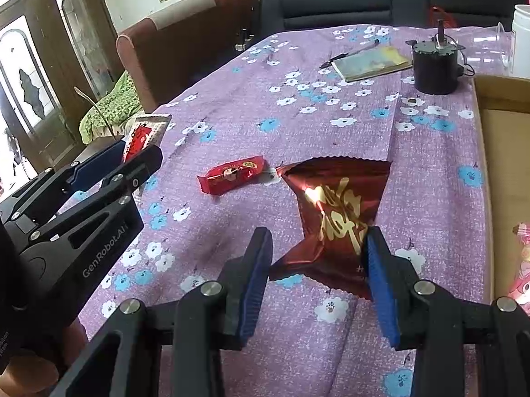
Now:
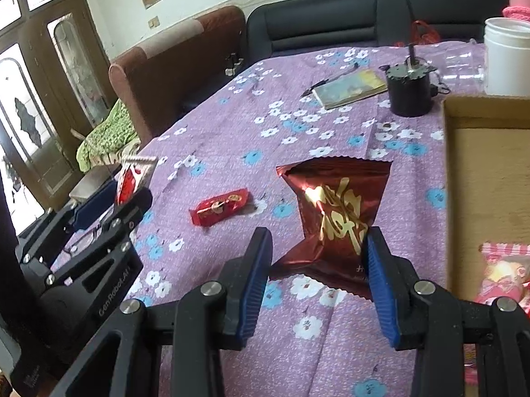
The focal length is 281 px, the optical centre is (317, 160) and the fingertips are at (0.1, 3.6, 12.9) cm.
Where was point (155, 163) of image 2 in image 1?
[168, 122]
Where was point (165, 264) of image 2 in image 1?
[168, 235]
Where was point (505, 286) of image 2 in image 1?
out of view
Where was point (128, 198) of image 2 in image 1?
[135, 155]
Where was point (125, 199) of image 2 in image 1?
[132, 157]
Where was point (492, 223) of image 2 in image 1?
[526, 205]
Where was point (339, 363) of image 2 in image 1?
[368, 351]
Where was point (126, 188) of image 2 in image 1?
[134, 147]
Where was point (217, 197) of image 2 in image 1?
[230, 164]
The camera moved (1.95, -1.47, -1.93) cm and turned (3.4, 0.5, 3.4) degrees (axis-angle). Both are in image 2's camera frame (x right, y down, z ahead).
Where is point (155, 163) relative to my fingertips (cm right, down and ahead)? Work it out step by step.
Match in image 1: (168, 122)
Lens distortion: too large to triangulate
Depth ~ 19.6 cm
Right of the camera ~ -12.8 cm
Down from the camera ~ 0.2 cm
Offset = (right, down, depth) - fingertips = (-12.8, 0.2, 19.6) - (0.1, 3.6, 12.9) = (-12.9, -3.4, 6.7) cm
Would the fingertips close on that exact spot? no
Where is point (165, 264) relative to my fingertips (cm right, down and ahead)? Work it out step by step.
Match in image 1: (168, 235)
Lens distortion: too large to triangulate
Depth ~ 23.6 cm
Right of the camera ~ -15.1 cm
Down from the camera ~ 10.3 cm
Offset = (right, down, depth) - fingertips = (-15.1, 10.3, 23.6) - (0.1, 3.6, 12.9) = (-15.2, 6.7, 10.7) cm
Would the fingertips close on that exact spot? no
